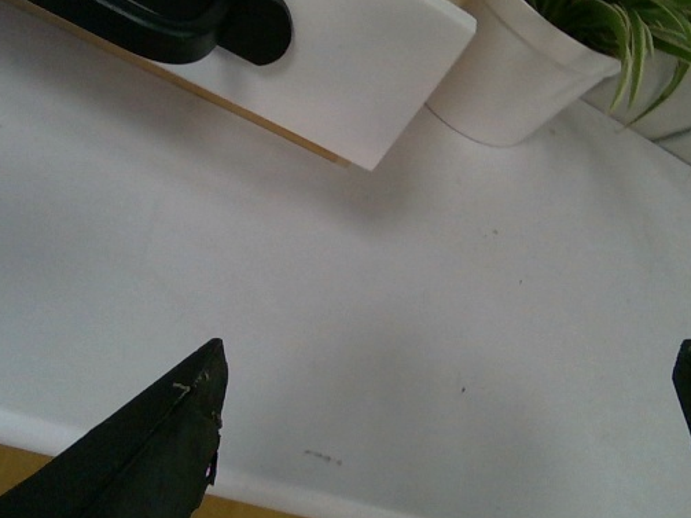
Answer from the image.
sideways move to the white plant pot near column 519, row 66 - 8.3 cm to the right.
